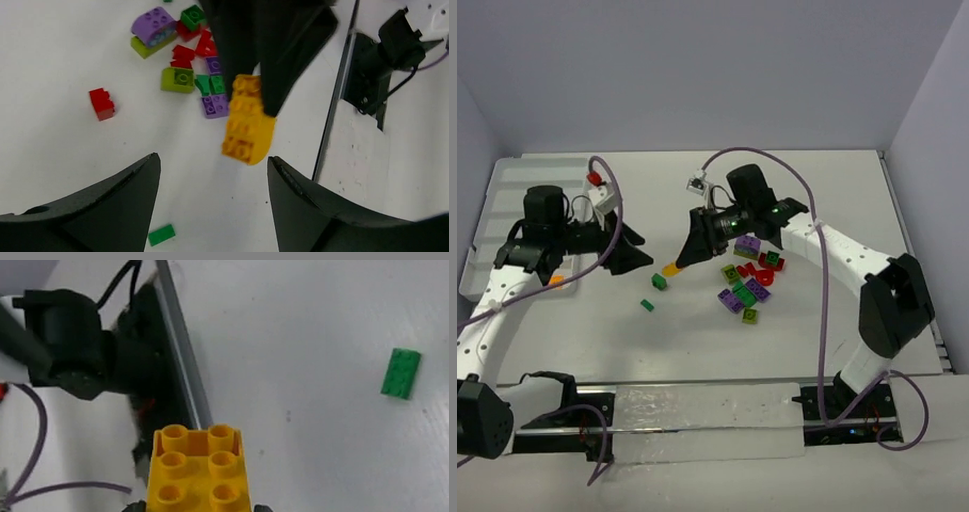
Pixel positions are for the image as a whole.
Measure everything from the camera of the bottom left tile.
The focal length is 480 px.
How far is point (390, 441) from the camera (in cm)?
32.5
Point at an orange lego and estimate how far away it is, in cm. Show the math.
Location: (197, 499)
Endpoints: (147, 503), (250, 501)
Apparent span = √((250 - 147)² + (503 - 501)²) = 103 px
Actual span ≈ 3.1 cm
Depth = focal length · actual span / apparent span = 480 · 3.1 / 103 = 14.4 cm
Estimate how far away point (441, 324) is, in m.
0.30
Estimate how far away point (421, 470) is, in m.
0.31
